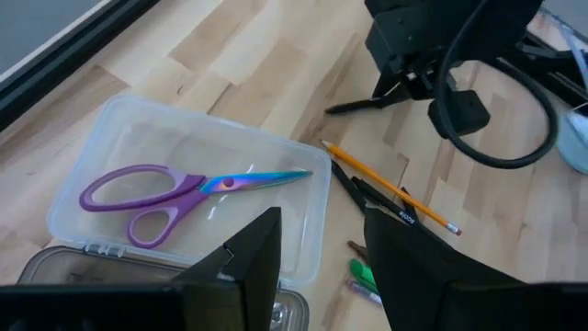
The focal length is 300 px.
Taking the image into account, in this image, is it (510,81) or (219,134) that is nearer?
(219,134)

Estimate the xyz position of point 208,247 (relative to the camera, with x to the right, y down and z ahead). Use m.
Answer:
(-0.081, 0.073, 0.273)

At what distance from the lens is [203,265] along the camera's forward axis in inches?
2.55

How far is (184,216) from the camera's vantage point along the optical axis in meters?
0.275

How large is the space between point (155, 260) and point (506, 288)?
0.270 m

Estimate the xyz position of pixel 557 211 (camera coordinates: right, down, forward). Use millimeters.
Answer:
(367, 60, 414)

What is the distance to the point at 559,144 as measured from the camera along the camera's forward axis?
453 millimetres

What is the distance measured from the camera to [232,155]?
311 mm

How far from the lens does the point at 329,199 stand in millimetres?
326

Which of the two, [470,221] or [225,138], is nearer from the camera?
[225,138]

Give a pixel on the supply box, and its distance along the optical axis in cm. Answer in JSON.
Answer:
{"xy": [303, 216], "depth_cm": 30.9}

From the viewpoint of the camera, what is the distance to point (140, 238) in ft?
0.847

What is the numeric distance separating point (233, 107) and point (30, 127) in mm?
186

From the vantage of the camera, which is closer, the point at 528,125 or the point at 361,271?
the point at 361,271

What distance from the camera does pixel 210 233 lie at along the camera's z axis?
27.8 cm

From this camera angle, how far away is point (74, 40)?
0.296 meters

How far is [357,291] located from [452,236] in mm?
142

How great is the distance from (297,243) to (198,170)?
0.399ft

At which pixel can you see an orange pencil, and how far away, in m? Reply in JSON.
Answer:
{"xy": [390, 188], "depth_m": 0.340}
